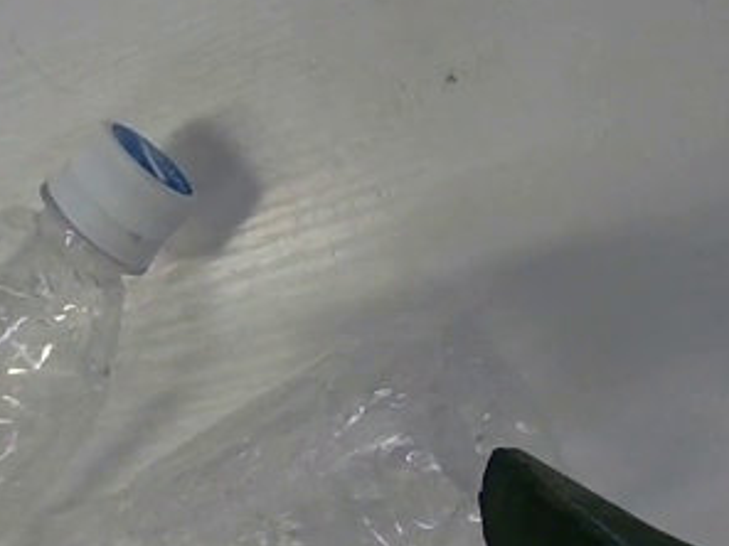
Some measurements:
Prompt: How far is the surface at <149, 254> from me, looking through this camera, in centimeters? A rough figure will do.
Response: about 23 centimeters

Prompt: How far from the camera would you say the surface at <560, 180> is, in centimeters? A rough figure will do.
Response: about 24 centimeters

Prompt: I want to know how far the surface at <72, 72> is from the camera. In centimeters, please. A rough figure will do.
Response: about 26 centimeters

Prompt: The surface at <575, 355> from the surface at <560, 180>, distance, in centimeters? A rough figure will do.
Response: about 4 centimeters

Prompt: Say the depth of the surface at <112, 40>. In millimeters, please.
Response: about 256 millimeters

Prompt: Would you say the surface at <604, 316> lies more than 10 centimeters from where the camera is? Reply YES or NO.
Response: YES

